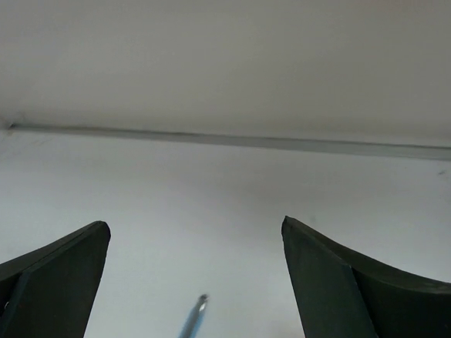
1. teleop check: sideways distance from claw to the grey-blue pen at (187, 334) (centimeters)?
left: 2
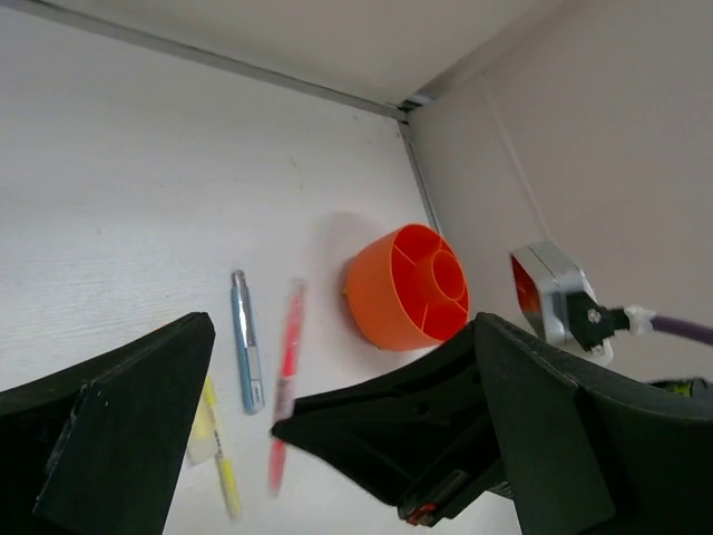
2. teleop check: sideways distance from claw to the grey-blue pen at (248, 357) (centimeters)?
left: 10
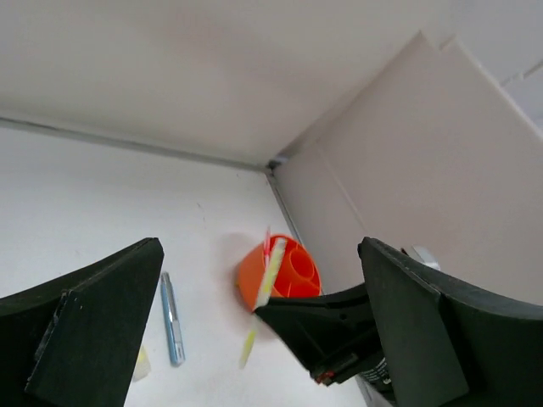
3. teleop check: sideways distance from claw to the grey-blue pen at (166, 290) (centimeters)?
left: 16
